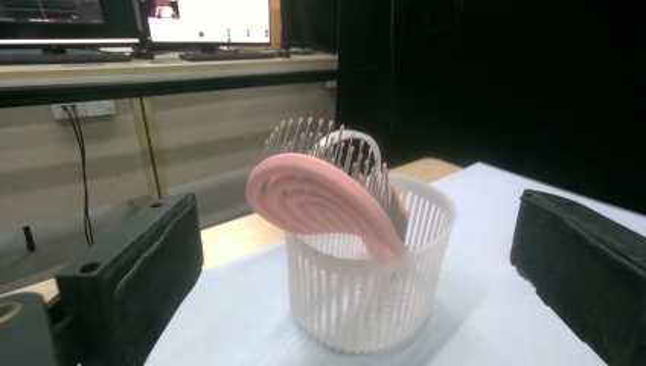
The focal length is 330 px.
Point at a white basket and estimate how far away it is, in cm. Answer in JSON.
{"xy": [360, 298], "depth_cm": 20.8}
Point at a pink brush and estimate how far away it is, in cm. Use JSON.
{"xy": [317, 194], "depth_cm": 14.1}
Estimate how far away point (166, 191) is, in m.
1.386
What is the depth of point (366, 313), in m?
0.215
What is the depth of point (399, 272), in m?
0.203
